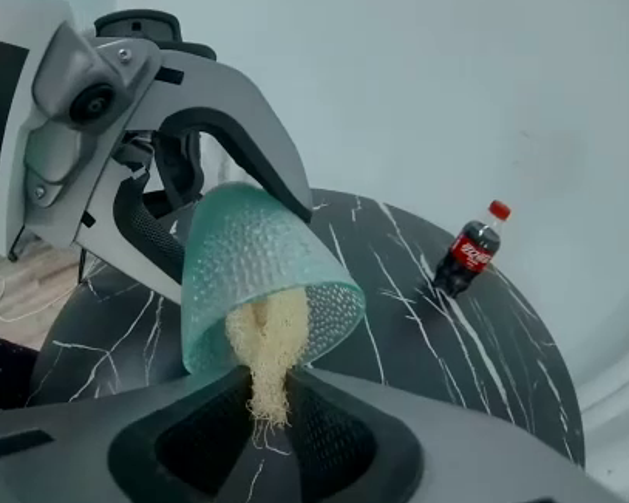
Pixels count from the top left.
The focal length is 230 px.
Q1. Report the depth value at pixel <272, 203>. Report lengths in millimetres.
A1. 114 mm

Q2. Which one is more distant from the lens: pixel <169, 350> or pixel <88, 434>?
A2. pixel <169, 350>

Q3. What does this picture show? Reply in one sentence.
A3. One gripper holds a tilted, translucent green cup around a pale, stringy bundle at the tips of another gripper, above a dark marble-patterned table with a cola bottle on it.

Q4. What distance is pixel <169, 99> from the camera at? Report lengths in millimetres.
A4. 77 mm

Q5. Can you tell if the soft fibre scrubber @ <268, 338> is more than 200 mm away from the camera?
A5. no

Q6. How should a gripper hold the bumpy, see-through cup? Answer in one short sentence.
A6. Hold it steadily but gently, as it may be breakable.

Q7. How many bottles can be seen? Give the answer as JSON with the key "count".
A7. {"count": 1}

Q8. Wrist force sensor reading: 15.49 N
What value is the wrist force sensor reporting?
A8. 15.49 N

